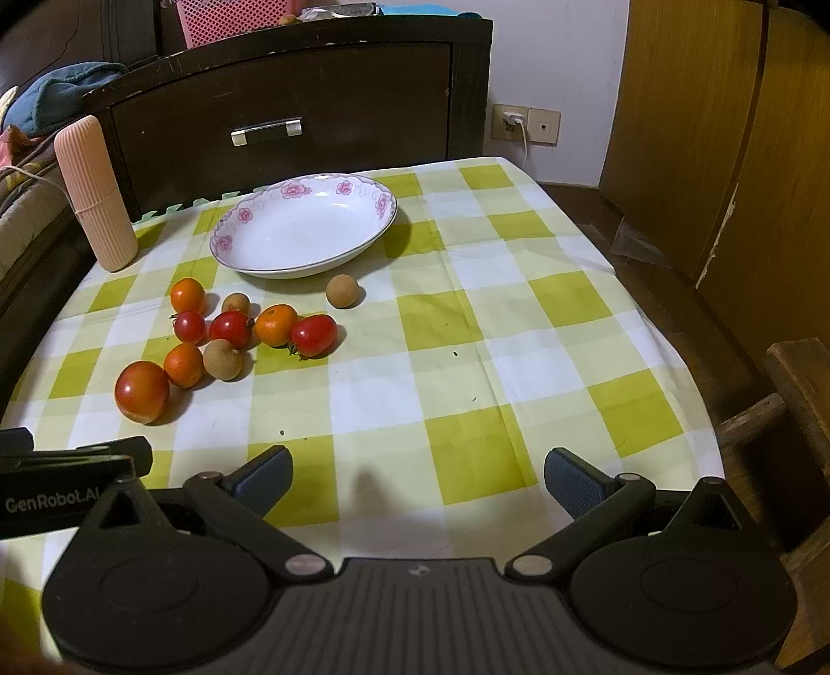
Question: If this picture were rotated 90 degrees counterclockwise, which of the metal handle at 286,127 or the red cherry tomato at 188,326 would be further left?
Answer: the metal handle

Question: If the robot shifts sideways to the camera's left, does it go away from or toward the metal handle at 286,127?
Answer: toward

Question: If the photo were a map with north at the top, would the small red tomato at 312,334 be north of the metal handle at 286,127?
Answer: no

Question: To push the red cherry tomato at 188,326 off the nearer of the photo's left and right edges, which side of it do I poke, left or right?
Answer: right

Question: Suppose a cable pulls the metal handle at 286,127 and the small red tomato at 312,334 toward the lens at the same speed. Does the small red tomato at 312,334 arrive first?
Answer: yes

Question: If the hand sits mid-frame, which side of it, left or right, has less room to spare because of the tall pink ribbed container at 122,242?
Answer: left

